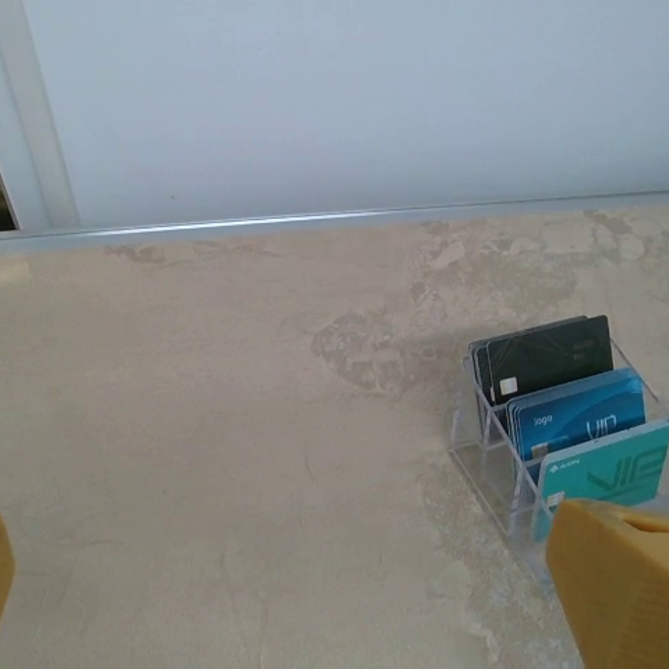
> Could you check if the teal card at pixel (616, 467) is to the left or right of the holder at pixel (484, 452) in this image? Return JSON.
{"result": "right"}
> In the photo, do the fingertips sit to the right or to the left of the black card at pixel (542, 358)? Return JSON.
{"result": "left"}
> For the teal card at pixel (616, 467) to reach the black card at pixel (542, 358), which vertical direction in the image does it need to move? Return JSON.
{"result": "up"}
